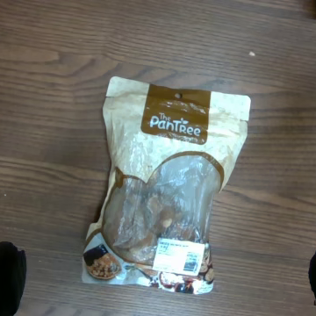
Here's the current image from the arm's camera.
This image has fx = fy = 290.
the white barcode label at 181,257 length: 51 millimetres.
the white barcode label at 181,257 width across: 36 millimetres.
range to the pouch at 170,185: 297 millimetres.
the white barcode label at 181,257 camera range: 296 millimetres.
